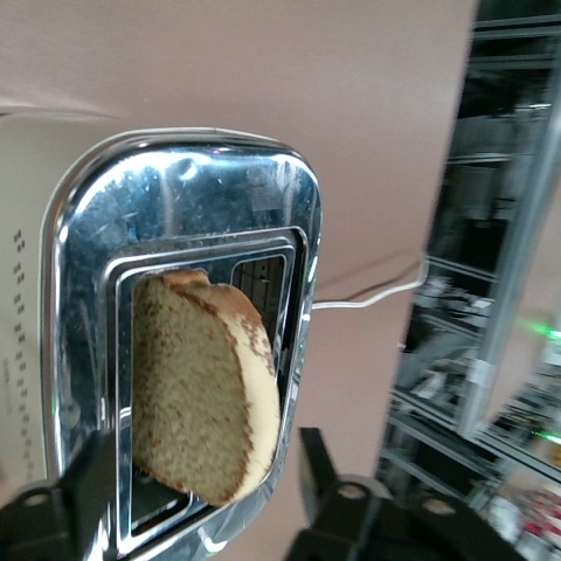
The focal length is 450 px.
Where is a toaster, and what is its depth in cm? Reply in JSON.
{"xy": [74, 205], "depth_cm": 15.0}
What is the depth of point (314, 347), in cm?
61.5
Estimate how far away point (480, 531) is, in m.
0.095
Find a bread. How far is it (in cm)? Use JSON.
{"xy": [206, 414], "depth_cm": 18.2}
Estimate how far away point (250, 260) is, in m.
0.210
